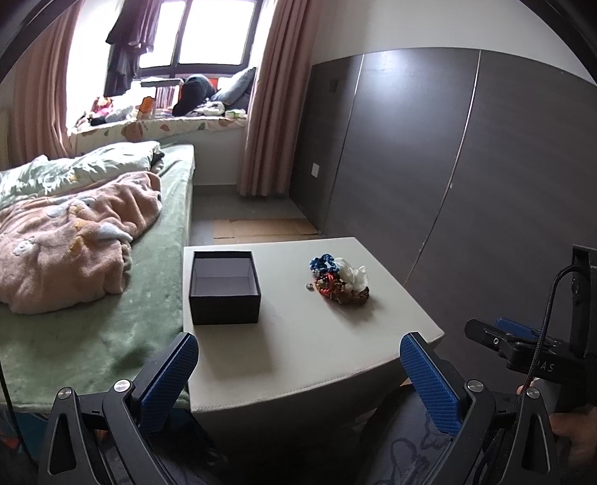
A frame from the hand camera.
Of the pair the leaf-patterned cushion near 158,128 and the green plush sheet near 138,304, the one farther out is the leaf-patterned cushion.
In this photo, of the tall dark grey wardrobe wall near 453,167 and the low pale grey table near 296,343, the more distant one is the tall dark grey wardrobe wall.
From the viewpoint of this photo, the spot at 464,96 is 0.561m away.
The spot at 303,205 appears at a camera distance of 1.802m.
